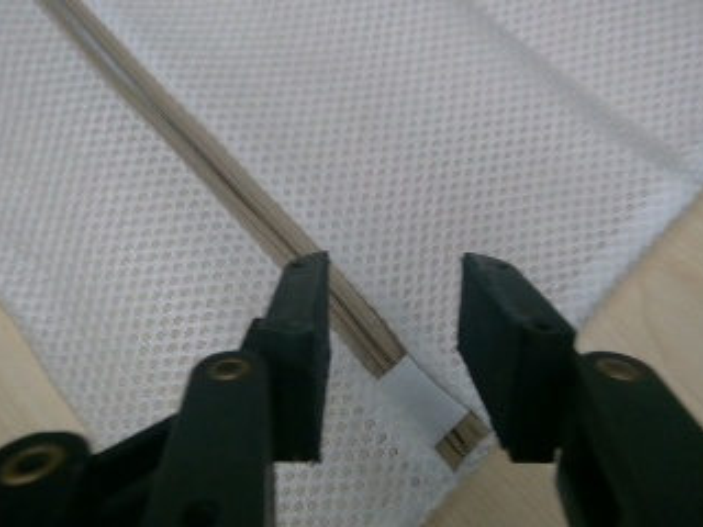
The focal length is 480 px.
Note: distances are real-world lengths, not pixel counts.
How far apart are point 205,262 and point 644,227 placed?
0.146 meters

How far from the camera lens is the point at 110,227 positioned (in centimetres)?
15.8

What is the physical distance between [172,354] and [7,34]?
139mm

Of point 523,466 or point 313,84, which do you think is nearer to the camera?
point 523,466

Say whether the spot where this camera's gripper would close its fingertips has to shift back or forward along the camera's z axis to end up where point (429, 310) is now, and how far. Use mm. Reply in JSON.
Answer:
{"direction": "forward", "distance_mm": 39}

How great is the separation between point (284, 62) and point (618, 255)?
13.4cm

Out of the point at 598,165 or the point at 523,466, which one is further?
the point at 598,165

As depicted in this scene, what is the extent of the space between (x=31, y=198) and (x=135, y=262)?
4.4 centimetres

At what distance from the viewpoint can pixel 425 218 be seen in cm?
15.9

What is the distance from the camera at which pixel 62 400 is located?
0.475 feet

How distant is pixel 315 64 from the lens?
0.569 feet

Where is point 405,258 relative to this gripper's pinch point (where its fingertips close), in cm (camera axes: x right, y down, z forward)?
(0.8, -0.8, 4.3)

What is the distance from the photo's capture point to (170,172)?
16.3 cm

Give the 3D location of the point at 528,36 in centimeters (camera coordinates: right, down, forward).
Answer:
(6.6, -8.5, 17.7)

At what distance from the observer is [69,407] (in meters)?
0.144

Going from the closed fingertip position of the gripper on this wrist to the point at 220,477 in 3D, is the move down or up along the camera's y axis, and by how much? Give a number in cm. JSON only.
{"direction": "down", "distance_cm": 1.7}

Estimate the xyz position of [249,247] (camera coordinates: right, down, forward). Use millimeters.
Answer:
(-33, -5, 156)

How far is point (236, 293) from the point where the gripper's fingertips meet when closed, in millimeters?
61

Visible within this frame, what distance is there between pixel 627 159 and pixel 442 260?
0.249 ft

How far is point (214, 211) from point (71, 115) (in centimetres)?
6.5

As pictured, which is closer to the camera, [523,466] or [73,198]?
[523,466]

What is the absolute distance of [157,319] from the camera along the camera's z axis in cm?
15.0

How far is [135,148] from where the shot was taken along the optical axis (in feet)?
0.543

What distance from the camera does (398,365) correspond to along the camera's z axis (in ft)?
0.482

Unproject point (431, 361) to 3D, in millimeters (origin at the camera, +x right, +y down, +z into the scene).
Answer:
(25, 30, 147)
